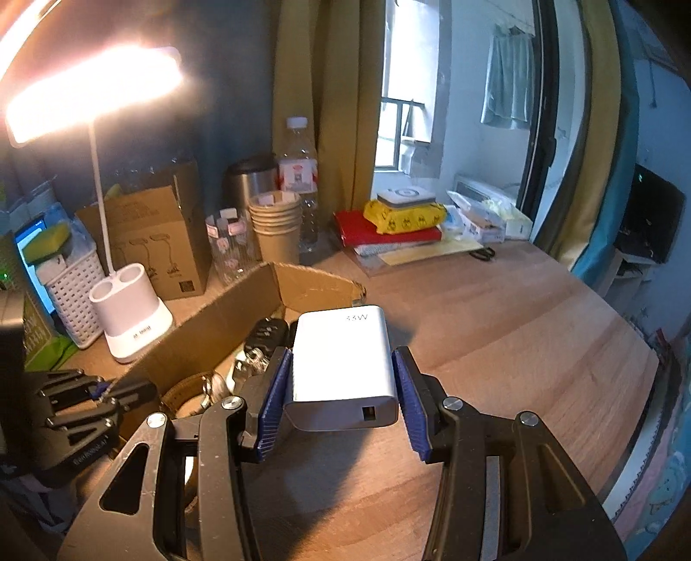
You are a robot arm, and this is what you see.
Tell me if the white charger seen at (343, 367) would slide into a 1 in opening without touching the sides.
nope
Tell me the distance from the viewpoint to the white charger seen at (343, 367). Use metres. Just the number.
0.105
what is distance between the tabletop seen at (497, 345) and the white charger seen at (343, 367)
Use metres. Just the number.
0.263
